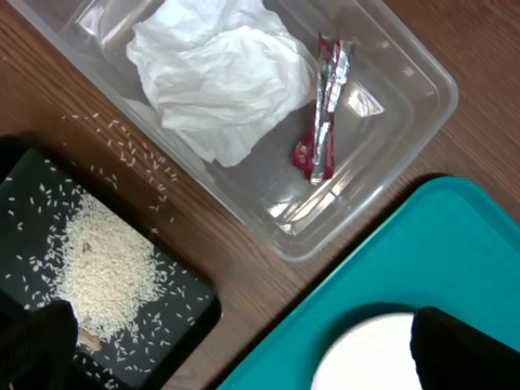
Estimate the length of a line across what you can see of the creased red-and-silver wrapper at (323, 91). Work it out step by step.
Real span ≈ 12.4 cm
Edges: (310, 180), (332, 39)
Span in pixels = √((332 - 310)² + (180 - 39)²) = 143 px
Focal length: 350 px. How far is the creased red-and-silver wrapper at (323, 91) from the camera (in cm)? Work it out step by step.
Distance = focal length · real span / span in pixels = 350 · 12.4 / 143 = 30.3 cm
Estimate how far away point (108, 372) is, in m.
0.377
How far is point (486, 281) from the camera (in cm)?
37.8
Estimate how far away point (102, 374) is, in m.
0.377
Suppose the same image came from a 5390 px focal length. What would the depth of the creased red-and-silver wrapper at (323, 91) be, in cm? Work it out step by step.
Distance = focal length · real span / span in pixels = 5390 · 12.4 / 143 = 467.4 cm
